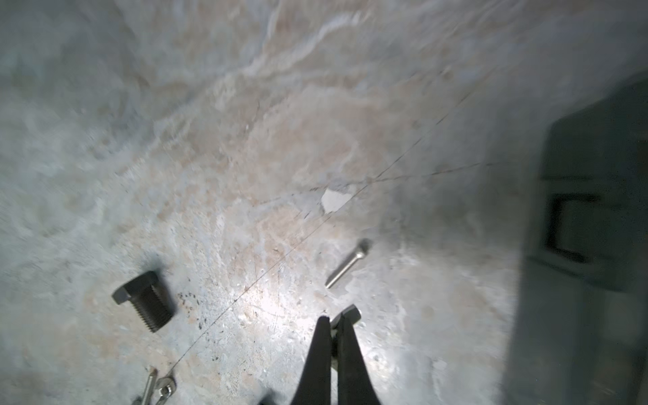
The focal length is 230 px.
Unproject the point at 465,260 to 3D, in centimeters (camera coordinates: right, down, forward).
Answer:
(8.4, 3.4, 13.8)

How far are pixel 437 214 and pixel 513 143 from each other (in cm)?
5.6

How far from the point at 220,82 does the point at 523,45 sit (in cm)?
19.2

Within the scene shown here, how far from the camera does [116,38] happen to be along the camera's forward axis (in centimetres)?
18.0

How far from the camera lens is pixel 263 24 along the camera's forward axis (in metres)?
0.16

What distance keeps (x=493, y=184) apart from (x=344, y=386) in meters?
0.13

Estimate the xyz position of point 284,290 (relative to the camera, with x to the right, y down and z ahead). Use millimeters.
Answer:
(-30, 59, 161)

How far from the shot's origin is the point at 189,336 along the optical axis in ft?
0.58

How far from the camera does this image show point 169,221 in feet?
0.58

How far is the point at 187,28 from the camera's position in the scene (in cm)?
16.8

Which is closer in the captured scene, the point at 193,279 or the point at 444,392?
the point at 444,392

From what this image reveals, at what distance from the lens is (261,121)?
0.16 m

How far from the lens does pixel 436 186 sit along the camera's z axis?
0.14 m

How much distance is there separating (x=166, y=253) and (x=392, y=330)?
17.5cm

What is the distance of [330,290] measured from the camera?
15.4 centimetres

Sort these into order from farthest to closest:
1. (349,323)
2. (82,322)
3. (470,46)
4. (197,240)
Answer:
1. (82,322)
2. (197,240)
3. (470,46)
4. (349,323)

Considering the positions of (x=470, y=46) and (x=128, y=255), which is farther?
(x=128, y=255)

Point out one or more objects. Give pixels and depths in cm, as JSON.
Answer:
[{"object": "lone silver screw", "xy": [347, 263], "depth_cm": 15.2}]
